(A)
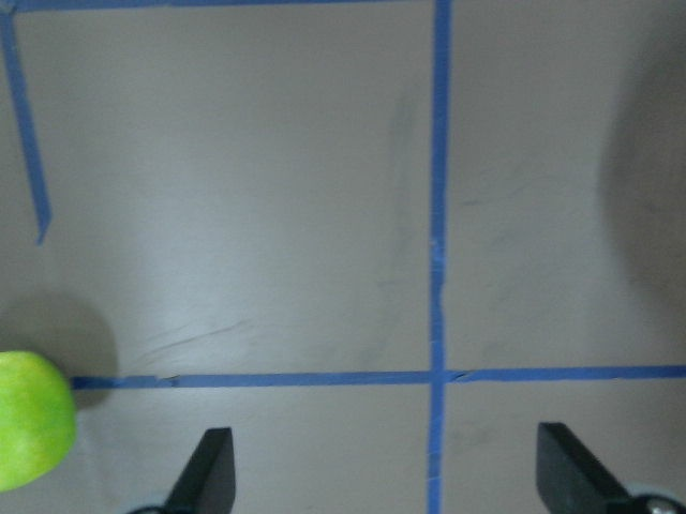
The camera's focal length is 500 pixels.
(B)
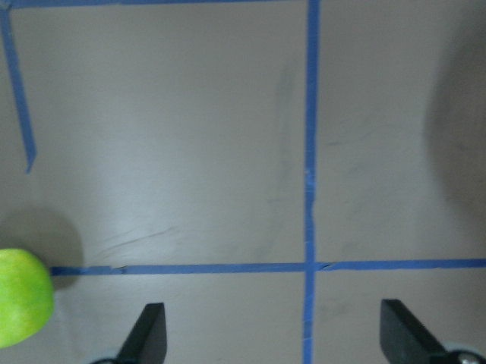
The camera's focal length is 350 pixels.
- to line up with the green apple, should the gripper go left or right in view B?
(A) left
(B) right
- (A)
